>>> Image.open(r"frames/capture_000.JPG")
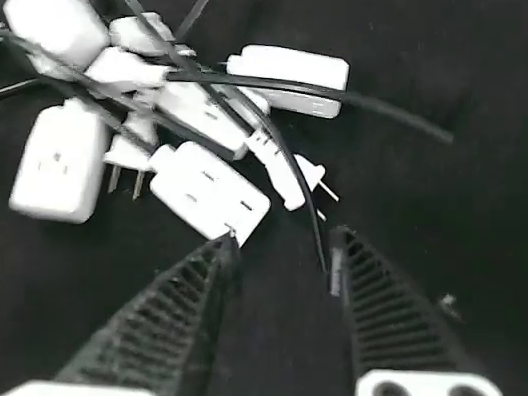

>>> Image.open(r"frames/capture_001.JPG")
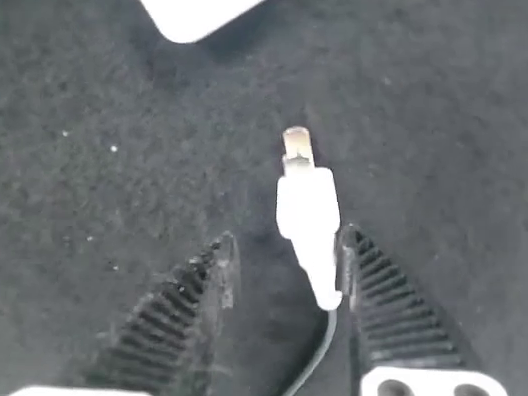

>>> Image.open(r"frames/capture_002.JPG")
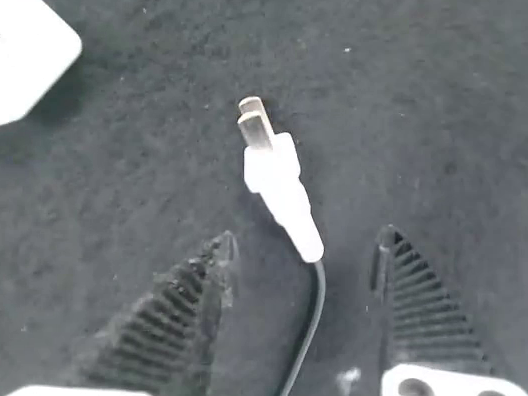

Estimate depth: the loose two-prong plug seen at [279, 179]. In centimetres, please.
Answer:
12.4 cm.
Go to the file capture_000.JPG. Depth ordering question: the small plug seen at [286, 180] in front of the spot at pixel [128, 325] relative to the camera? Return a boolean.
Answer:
False
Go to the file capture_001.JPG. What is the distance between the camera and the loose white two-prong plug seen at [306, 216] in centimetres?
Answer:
11.3 cm.
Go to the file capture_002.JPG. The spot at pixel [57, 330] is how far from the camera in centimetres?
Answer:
14.3 cm.
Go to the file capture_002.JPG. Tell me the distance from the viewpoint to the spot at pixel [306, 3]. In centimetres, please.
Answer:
12.7 cm.
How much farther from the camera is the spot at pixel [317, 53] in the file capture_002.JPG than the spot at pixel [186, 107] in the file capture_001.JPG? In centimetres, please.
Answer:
2.0 cm.
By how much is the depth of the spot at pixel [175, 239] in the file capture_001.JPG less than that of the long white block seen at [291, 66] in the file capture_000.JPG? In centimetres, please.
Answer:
7.9 cm.
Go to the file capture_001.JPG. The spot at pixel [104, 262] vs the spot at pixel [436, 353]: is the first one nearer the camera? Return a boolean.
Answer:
False
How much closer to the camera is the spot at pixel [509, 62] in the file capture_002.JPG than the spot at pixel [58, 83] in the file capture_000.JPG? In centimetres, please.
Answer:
7.6 cm.
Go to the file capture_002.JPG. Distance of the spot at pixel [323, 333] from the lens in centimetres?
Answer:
16.0 cm.
